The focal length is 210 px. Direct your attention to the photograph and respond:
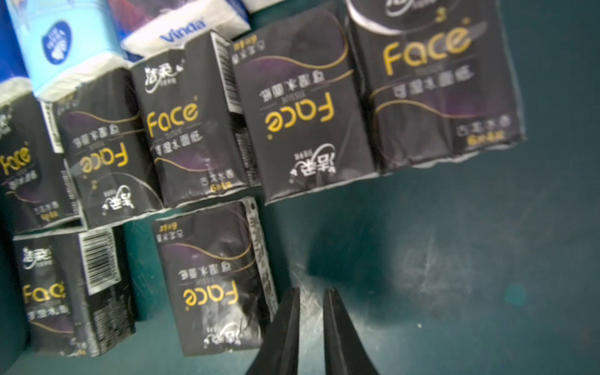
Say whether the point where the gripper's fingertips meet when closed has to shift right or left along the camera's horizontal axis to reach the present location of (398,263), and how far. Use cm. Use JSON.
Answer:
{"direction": "right", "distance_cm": 4.5}

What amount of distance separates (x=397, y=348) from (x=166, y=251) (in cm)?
12.0

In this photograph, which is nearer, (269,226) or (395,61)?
(395,61)

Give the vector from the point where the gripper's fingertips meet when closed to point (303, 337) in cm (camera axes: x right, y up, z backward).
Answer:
(0.0, -2.5, -1.7)

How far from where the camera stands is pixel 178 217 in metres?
0.10

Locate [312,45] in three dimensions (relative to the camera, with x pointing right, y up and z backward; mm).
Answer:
(4, 48, -78)

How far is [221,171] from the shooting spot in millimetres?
87

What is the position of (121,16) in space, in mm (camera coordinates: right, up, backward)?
(-74, 64, -85)

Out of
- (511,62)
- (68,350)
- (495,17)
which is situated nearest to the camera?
(495,17)

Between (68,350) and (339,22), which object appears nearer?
(339,22)

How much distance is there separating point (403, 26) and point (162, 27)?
9.4 centimetres

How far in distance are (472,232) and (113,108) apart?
0.17 meters

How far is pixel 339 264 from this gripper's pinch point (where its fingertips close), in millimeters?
25

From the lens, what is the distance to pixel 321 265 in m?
0.11

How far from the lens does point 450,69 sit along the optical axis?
2.77 inches

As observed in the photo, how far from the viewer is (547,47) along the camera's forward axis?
0.281 feet

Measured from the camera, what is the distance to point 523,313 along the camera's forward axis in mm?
93

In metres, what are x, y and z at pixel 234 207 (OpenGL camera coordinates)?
(-0.030, -0.009, -0.093)

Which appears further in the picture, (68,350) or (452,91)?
(68,350)

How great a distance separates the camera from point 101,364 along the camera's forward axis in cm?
13.8

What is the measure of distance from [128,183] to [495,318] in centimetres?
17.6

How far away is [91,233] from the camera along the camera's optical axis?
11.0 centimetres

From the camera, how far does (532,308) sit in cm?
9.3

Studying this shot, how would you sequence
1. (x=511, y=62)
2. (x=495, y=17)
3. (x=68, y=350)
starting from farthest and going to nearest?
(x=68, y=350), (x=511, y=62), (x=495, y=17)

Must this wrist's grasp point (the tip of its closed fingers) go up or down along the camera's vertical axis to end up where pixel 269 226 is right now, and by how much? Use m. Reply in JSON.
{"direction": "up", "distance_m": 0.030}

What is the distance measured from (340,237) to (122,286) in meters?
0.13

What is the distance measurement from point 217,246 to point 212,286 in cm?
1.8
